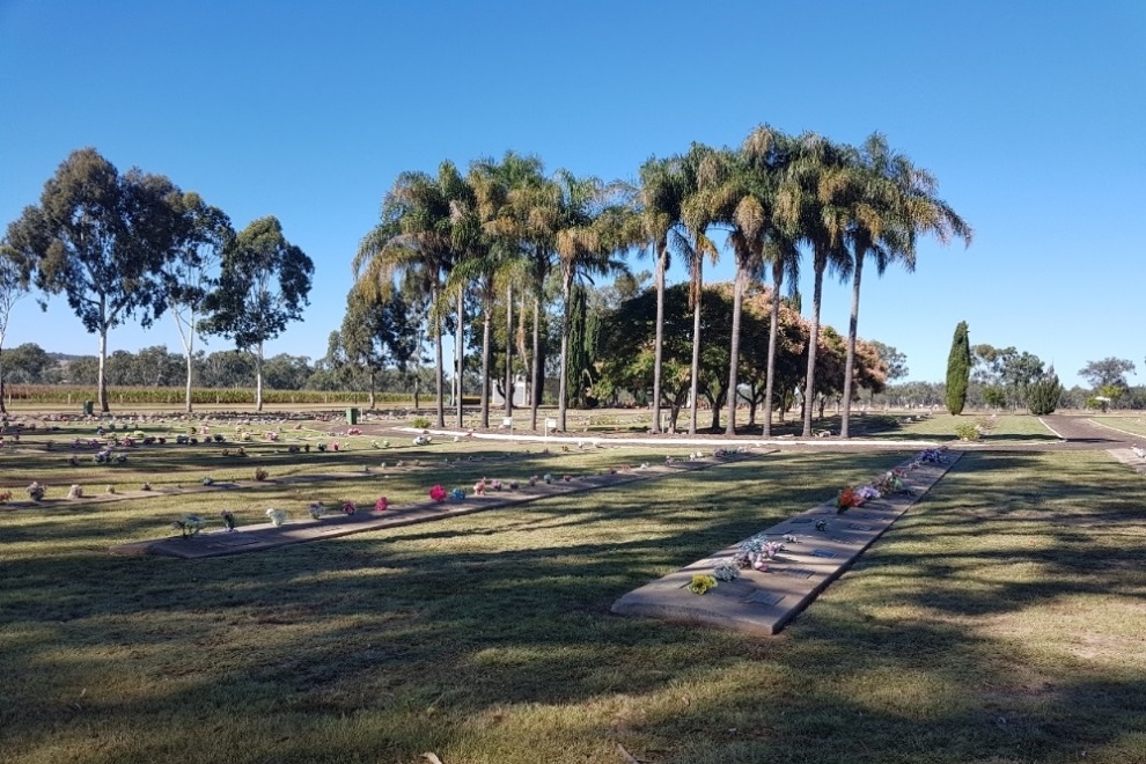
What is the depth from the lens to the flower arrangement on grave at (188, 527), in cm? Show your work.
Opposite edges: (175, 529), (202, 518)
Actual size across the line of sight: about 28.3 cm
Size in pixels = sqrt((202 - 175)^2 + (529 - 518)^2) = 29 px
Focal length: about 800 px
Distance from the camera = focal length * actual size / size in pixels = 800 * 28.3 / 29 = 780.7 cm
